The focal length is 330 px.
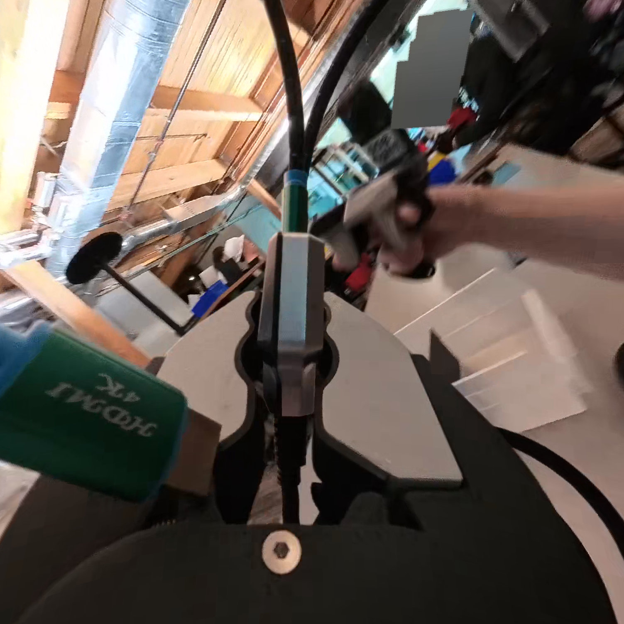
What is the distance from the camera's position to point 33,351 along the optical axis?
4.7 cm

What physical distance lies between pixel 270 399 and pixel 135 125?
121.94 inches

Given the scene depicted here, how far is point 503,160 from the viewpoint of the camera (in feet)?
4.766

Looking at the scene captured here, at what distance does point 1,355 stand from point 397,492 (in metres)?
0.068

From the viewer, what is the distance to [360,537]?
52 mm

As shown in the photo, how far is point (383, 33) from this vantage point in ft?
16.628

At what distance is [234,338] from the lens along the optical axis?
99mm

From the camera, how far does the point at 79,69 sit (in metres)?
2.776

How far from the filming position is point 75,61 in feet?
8.841

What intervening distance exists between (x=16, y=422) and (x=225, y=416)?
0.126 ft

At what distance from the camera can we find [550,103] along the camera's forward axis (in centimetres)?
165.8

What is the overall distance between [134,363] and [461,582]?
3.252 metres

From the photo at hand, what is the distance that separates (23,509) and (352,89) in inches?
14.14

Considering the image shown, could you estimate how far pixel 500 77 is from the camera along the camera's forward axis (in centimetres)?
167.5

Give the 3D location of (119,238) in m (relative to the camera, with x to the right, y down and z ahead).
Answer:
(-1.183, -0.446, 1.987)

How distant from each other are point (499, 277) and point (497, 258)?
378 mm

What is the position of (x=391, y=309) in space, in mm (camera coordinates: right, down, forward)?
(265, -3, 1150)

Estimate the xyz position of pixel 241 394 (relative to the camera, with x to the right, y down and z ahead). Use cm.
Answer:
(-1.7, 2.0, 8.0)
